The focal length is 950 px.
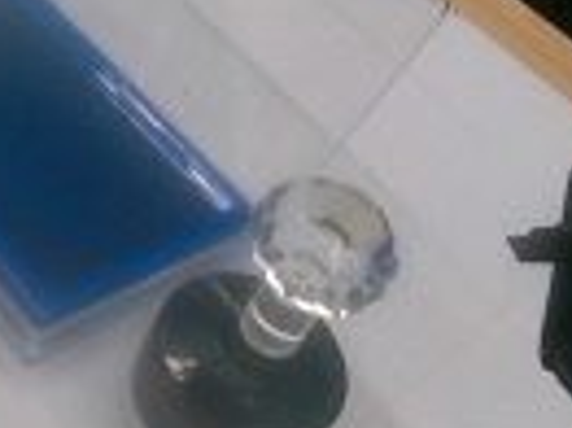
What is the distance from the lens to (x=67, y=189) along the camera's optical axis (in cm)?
26.6

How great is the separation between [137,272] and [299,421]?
0.193 ft

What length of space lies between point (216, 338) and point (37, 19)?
13.9 cm

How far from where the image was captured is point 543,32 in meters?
0.540

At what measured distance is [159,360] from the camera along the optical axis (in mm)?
234

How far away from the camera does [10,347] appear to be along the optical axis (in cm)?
24.0

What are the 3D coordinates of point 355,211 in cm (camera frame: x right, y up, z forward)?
(1.5, 0.0, 21.4)

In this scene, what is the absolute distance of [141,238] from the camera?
26.4 cm

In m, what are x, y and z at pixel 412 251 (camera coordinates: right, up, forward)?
(0.042, -0.013, 0.334)

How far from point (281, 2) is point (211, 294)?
0.098 meters

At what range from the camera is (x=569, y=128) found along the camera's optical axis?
1.425 feet

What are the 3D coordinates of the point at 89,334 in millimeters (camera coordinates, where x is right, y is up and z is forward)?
(-54, -33, 253)

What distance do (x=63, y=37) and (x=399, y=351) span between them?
0.150 metres

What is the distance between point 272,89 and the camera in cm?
29.8

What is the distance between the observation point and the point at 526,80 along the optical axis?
449 millimetres

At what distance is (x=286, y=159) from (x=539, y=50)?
26.8 cm

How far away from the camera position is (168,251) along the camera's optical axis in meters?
0.264
